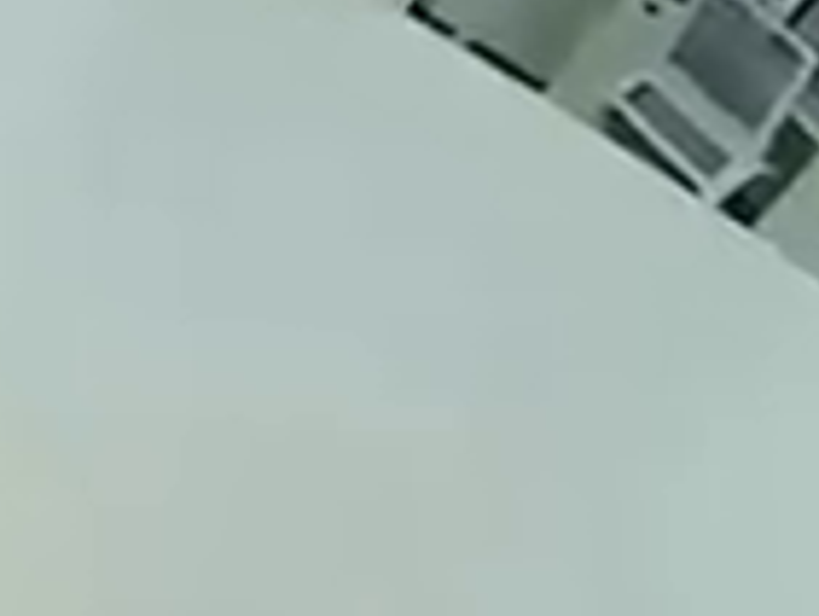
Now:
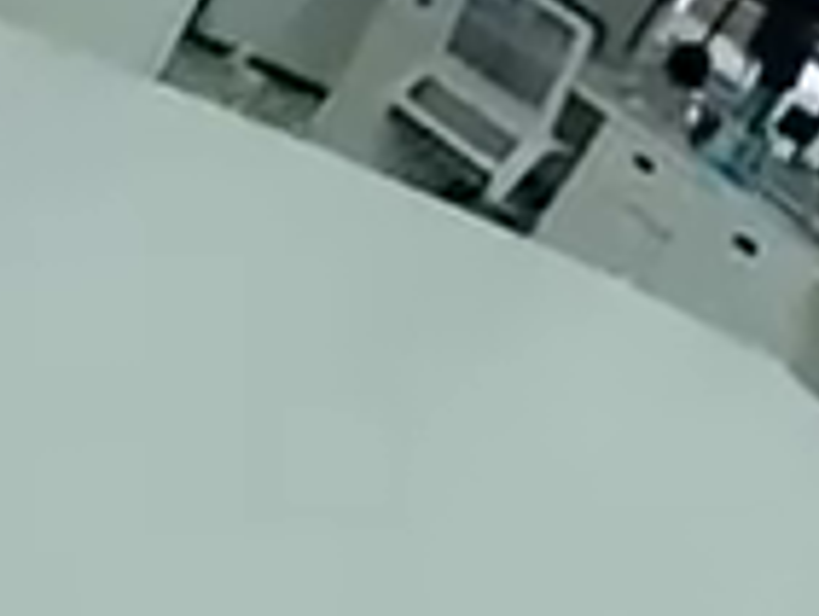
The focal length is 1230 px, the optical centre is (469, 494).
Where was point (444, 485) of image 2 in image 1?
[668, 441]
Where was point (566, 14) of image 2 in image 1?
[792, 38]
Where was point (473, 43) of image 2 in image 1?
[697, 55]
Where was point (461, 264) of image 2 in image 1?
[687, 244]
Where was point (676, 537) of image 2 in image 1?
out of view
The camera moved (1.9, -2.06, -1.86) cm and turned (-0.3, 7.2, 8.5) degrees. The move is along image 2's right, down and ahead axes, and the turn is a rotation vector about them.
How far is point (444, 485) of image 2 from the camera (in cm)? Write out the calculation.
Same point in image 1: (668, 441)
Lens distortion: small
Without the rotation = (668, 441) rotated by (0.3, -7.2, -8.5) degrees = (502, 418)
Shift in y = 418 - 485 = -67 px
Pixels from centre = 418 - 494 = -76 px
Depth = (focal length * move down - pixels from centre * move ahead) / shift = (1230 * (-2.06) - (-76) * (-1.86)) / (-67) = (-2533.8 - 141.36) / (-67) = -2675.16 / (-67) = 39.9 cm
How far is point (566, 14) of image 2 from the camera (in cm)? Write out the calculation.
Same point in image 1: (792, 38)
Lens distortion: too large to triangulate
Depth: about 323.5 cm
